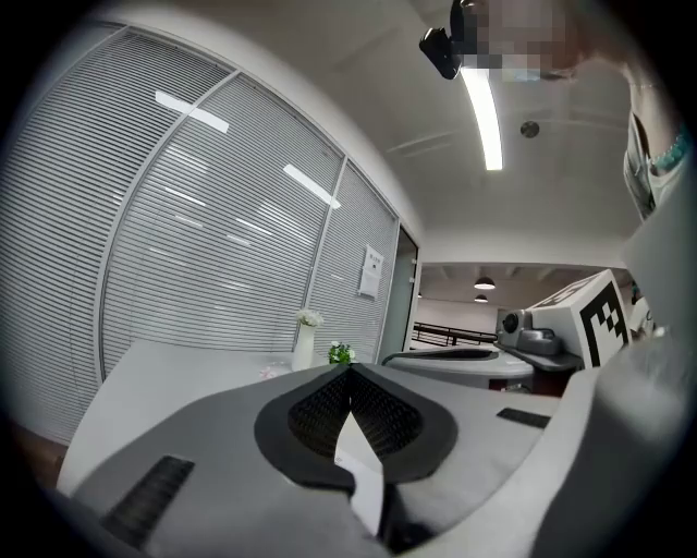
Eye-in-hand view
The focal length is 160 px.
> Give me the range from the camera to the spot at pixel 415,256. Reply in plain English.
It's roughly 112.0 inches from the lens.
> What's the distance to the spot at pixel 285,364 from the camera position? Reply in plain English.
I'd say 30.2 inches.
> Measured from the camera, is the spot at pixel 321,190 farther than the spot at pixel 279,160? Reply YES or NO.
YES.
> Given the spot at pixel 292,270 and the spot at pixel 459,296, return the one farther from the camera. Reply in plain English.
The more distant is the spot at pixel 459,296.
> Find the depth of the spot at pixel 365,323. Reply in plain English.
I'd estimate 64.9 inches.
